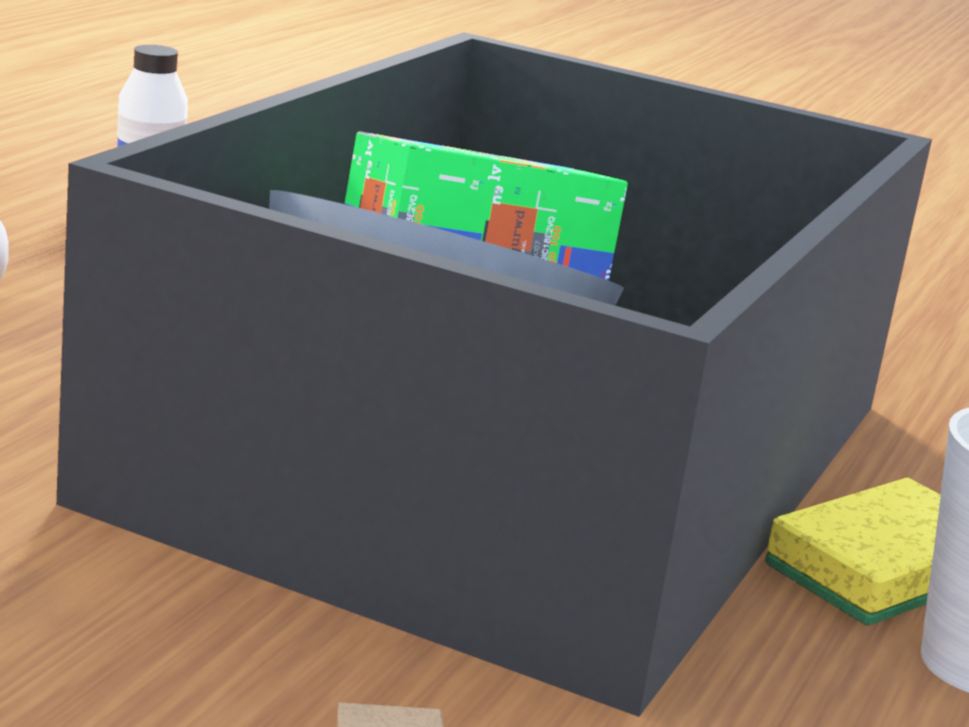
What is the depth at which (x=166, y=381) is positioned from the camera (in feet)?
2.652

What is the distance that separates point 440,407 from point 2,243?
0.399m

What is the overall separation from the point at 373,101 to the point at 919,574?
0.402 meters

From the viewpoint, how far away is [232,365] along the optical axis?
0.790 m

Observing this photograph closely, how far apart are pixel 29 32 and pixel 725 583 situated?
1.082 m

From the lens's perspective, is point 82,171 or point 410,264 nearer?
point 410,264

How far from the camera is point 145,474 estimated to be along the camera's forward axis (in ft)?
2.724

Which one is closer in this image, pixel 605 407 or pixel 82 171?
pixel 605 407

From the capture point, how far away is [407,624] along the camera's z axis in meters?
0.792

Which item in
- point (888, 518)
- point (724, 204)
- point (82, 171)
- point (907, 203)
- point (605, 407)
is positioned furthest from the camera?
point (724, 204)

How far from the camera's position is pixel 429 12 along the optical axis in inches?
78.12

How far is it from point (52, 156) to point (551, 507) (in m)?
0.735

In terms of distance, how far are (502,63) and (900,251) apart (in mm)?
271

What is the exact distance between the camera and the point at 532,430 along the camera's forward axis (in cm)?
73.4

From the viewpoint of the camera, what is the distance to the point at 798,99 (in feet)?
5.971

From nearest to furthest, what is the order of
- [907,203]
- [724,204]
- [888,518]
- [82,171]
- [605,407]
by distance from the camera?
[605,407] → [82,171] → [888,518] → [907,203] → [724,204]

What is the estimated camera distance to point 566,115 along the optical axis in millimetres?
1110

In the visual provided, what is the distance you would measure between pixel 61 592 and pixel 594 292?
0.920ft

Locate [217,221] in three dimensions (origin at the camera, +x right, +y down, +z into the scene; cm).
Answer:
(-11.4, -6.0, 77.0)

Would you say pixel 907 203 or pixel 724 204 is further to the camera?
pixel 724 204

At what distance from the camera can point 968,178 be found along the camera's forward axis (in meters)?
1.621

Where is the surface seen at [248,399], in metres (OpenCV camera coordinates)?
(-0.104, 0.016, 0.792)

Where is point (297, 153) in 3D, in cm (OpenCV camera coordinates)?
(-9.9, -11.1, 95.8)
